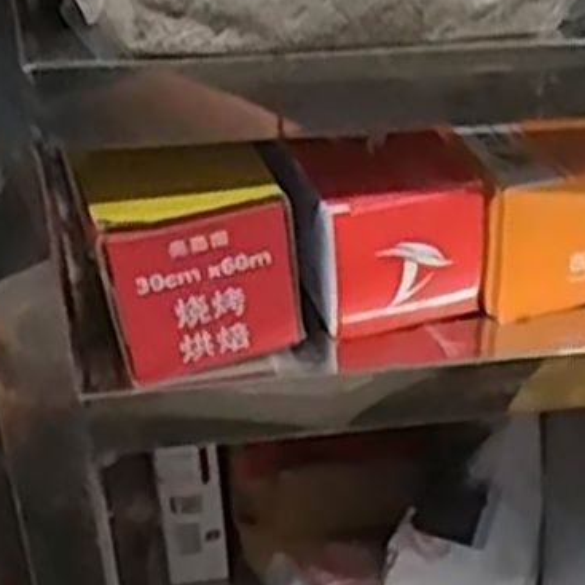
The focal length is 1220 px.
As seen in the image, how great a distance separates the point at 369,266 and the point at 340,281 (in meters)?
0.012

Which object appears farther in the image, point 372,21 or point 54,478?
point 54,478

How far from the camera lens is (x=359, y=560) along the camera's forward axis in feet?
3.313

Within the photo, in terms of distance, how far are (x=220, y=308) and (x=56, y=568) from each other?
0.142m

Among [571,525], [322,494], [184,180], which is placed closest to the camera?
[184,180]

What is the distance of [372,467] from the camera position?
0.965 metres

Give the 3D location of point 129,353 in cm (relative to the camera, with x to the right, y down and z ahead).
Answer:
(-5.9, 2.2, 45.4)

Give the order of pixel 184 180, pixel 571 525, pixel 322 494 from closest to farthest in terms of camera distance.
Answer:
pixel 184 180 → pixel 571 525 → pixel 322 494

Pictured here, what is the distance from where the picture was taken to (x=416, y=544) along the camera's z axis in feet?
2.748

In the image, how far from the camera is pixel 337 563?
1.014m

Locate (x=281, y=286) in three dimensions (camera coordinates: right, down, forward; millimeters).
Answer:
(-4, -2, 455)

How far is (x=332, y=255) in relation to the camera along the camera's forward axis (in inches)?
18.21

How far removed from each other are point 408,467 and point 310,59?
1.970ft

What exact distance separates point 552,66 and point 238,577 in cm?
73.4

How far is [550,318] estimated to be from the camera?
497 mm

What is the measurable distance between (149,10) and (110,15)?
12mm

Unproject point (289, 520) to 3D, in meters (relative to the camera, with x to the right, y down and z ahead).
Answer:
(-0.002, 0.188, 1.009)

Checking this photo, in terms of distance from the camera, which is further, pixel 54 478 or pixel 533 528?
pixel 533 528

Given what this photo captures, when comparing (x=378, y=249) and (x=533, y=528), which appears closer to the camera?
(x=378, y=249)

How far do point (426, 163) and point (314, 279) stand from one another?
81 mm

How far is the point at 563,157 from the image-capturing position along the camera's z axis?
0.518 metres

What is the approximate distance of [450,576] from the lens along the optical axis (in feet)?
2.719

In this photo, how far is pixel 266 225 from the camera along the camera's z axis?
0.442 meters
